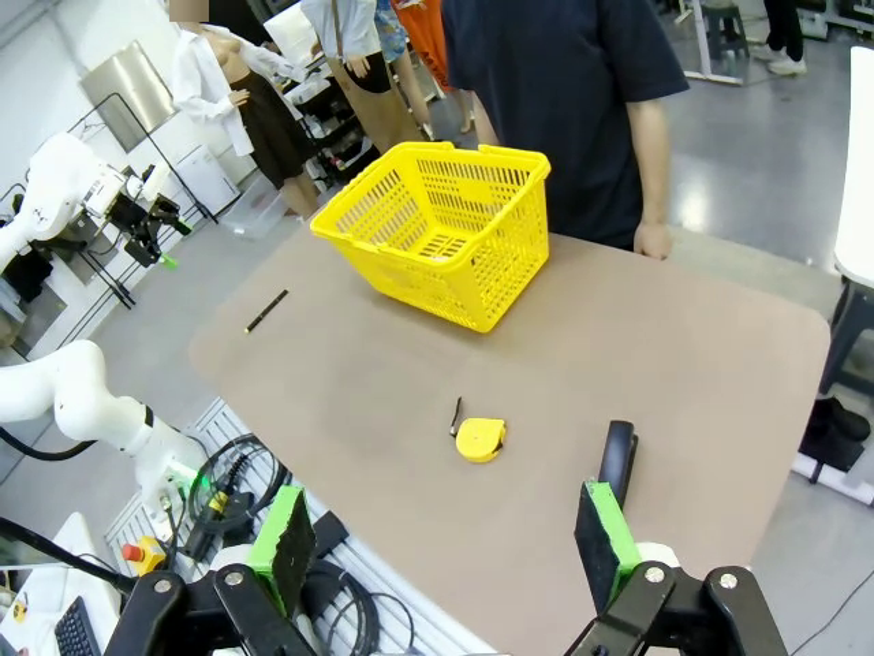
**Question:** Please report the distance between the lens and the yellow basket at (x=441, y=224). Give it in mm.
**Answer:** 970 millimeters

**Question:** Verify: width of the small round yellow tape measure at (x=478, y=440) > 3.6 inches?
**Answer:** no

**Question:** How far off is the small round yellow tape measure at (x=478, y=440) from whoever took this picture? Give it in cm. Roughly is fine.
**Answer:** 63 centimeters

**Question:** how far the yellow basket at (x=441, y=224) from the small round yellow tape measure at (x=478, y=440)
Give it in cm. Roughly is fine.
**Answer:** 50 centimeters

